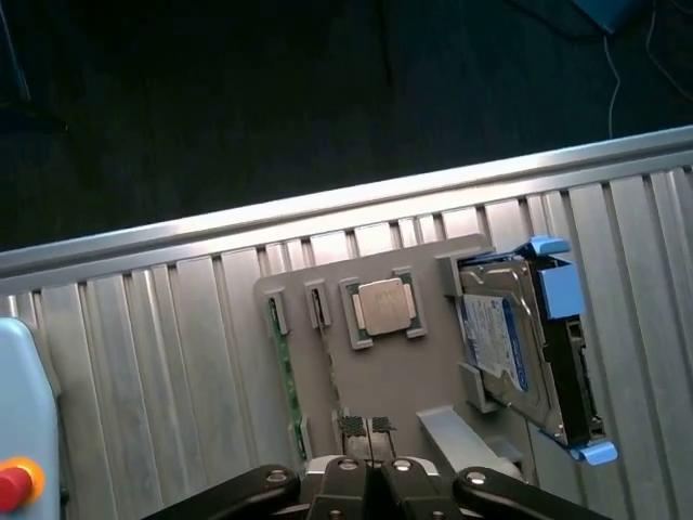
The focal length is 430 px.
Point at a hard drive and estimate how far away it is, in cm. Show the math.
Position in the image: (521, 303)
Edge pixels: (511, 256), (540, 429)
Size in the image = √((540 - 511)² + (429 - 256)²) = 175 px
Actual size ≈ 10.3 cm
Distance from the camera = focal length × actual size / size in the image = 430 × 10.3 / 175 = 25.3 cm
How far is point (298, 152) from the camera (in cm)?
123.0
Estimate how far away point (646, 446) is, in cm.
38.2
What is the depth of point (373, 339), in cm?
36.6
